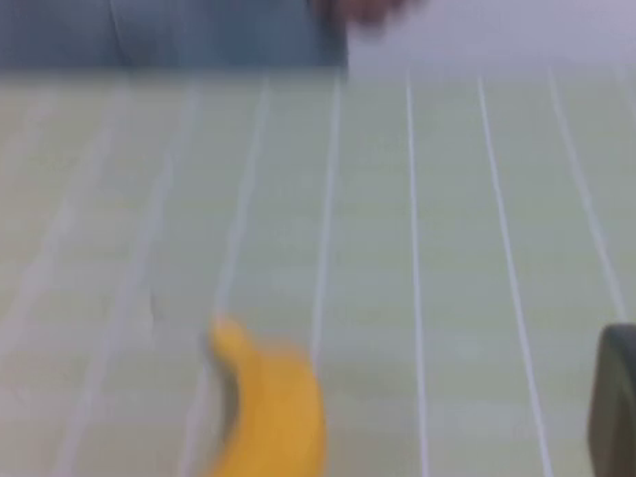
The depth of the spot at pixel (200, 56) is sixty centimetres.
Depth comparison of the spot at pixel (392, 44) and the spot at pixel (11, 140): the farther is the spot at pixel (392, 44).
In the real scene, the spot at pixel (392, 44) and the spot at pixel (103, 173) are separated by thirty-eight centimetres, point to point.
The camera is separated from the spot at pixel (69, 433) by thirty-three centimetres.
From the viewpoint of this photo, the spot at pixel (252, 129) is fifty centimetres away.
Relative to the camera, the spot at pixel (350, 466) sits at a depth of thirty-two centimetres.
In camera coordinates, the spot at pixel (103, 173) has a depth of forty-seven centimetres.
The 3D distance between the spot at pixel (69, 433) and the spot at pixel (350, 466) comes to eleven centimetres.
